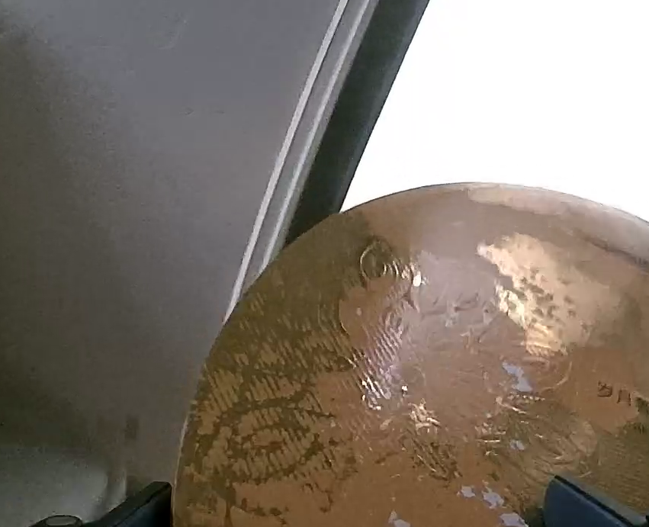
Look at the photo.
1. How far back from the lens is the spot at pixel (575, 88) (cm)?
53.0 centimetres
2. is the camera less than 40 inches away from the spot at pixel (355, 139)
yes
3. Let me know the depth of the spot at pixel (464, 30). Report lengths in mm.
528 millimetres
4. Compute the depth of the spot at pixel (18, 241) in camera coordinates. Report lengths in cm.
48.2 centimetres
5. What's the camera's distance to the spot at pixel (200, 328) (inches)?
19.3 inches
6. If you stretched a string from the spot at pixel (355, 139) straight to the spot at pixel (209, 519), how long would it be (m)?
0.479 metres
